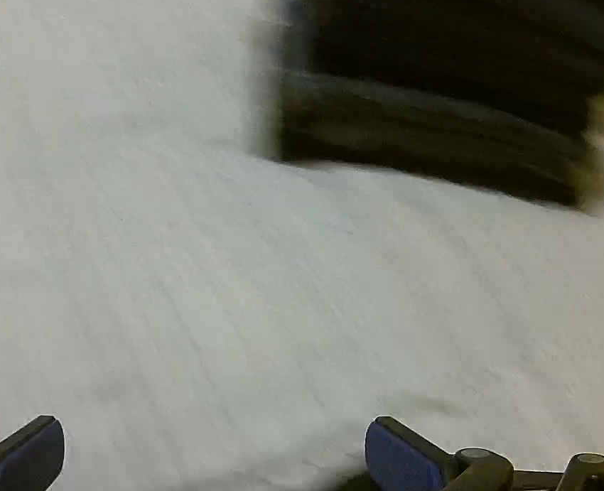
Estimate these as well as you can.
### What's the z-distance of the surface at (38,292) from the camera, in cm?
30.2

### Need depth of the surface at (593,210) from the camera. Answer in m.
0.486

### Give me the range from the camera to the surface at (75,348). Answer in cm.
28.5

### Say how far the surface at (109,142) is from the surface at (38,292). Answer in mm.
147

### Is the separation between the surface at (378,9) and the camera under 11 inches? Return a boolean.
False

